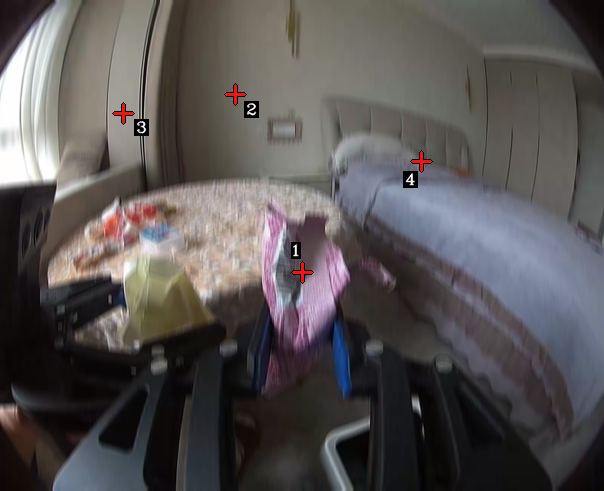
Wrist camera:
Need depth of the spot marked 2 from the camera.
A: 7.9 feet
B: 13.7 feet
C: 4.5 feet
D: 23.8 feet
C
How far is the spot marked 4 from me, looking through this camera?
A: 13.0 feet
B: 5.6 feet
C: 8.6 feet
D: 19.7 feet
B
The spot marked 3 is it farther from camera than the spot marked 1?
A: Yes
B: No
A
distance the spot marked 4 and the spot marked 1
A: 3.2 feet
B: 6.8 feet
B
